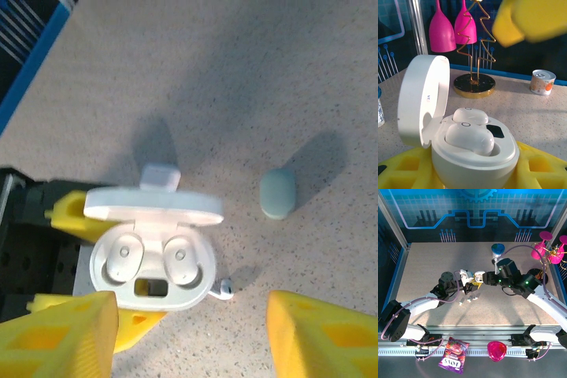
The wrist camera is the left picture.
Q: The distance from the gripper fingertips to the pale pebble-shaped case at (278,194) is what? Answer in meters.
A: I'd put it at 0.282 meters.
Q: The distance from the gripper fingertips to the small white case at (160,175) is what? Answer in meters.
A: I'd put it at 0.340 meters.
